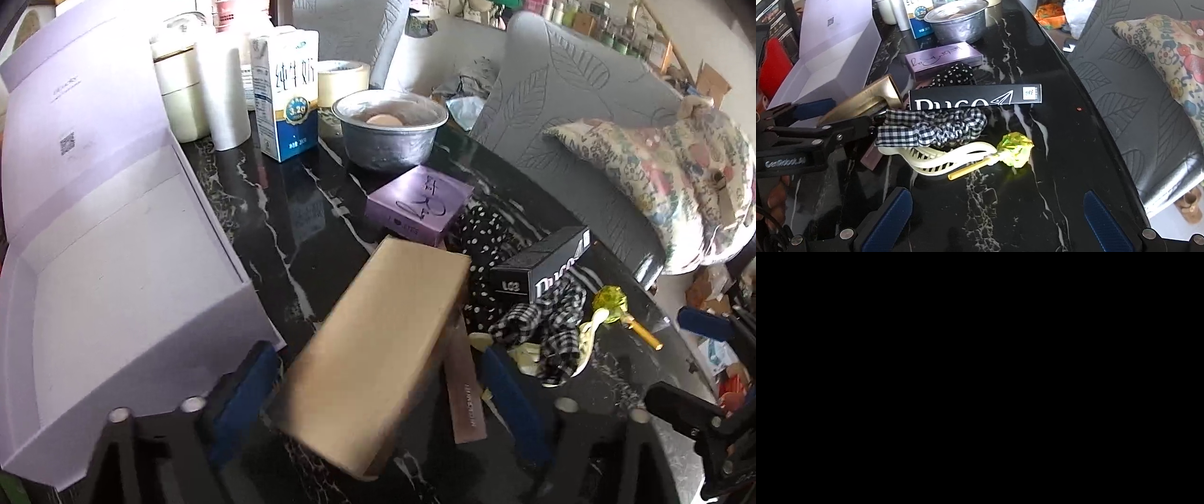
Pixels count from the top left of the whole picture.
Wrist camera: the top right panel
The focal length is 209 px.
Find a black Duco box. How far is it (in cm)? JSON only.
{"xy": [975, 99], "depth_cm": 17.9}
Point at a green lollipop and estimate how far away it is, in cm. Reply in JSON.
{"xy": [1014, 148], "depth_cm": 15.1}
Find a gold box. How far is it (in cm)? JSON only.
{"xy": [867, 99], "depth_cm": 18.1}
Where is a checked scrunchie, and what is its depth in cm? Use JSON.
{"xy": [935, 126], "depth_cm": 16.4}
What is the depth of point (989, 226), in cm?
14.1
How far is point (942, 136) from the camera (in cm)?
16.4
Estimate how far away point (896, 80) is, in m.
0.264
